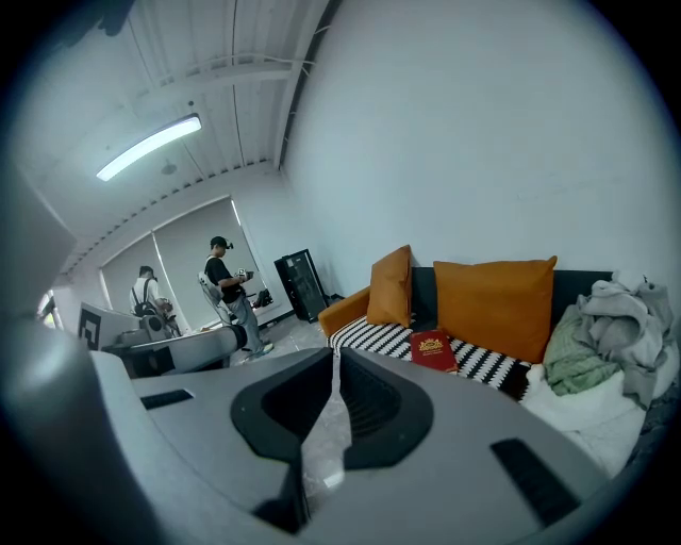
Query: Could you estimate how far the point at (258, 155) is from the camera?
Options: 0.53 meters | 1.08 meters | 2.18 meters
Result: 2.18 meters
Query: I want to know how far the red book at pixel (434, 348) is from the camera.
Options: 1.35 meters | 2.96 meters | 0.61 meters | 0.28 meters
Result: 0.61 meters
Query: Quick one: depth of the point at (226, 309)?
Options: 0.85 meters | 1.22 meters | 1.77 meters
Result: 1.77 meters
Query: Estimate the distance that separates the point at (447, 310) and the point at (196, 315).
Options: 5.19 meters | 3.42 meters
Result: 3.42 meters
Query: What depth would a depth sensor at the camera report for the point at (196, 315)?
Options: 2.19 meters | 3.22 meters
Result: 2.19 meters
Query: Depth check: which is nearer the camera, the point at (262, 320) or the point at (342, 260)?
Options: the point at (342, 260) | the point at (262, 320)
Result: the point at (342, 260)
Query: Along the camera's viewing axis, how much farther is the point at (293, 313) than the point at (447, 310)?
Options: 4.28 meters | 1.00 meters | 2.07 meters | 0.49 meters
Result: 2.07 meters
